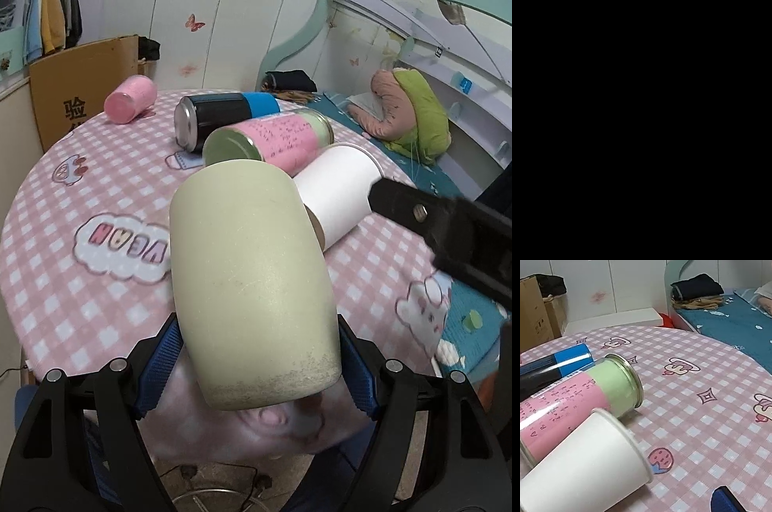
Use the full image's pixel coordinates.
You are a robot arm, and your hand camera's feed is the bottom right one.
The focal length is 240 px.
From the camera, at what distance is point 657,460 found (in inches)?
8.31

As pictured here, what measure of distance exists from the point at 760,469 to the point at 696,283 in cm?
145.3

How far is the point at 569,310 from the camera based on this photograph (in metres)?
1.58

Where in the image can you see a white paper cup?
(585, 474)

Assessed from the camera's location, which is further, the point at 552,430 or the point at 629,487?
the point at 552,430

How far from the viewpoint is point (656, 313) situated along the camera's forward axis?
1.53 m

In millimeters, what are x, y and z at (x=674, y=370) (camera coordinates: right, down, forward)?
(40, -22, 338)

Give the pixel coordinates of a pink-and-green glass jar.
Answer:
(573,398)

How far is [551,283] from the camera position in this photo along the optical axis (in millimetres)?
1299

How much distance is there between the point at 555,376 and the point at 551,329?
119.8 cm

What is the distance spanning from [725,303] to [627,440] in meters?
1.62

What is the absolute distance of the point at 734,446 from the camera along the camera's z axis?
0.21 metres

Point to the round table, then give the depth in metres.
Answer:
(729, 463), 0.200 metres

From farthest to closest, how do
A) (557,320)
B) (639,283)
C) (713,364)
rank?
(639,283) → (557,320) → (713,364)

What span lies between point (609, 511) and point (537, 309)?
3.658 feet

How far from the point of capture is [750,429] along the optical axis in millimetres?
232

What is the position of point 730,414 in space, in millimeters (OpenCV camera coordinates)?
(95, 29, 253)

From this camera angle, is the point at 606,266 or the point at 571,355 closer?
the point at 571,355

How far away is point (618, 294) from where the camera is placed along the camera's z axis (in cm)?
159.5

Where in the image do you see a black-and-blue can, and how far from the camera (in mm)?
[547,374], 259 mm

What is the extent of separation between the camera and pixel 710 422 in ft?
0.81
